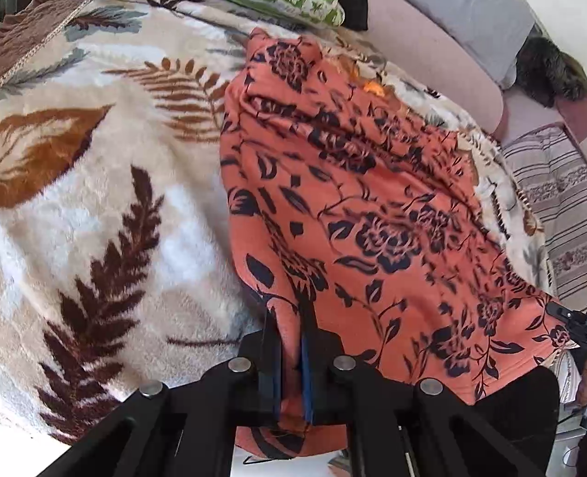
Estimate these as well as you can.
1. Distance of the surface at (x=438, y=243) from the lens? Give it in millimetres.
311 mm.
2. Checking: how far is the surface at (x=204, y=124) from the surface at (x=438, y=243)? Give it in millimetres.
290 mm.
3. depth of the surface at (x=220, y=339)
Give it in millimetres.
161 mm.
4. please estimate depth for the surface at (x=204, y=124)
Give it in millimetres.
234 mm.
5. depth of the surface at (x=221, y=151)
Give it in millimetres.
213 mm.
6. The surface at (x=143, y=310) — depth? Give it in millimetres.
147 mm.
